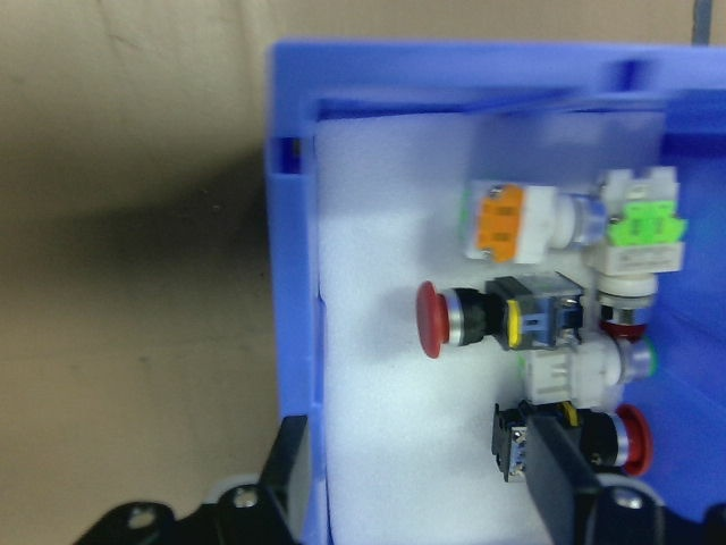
Estimate the distance from the camera to the white foam liner seen at <386, 341>.

About 11.8 in

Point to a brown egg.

Brown egg not found

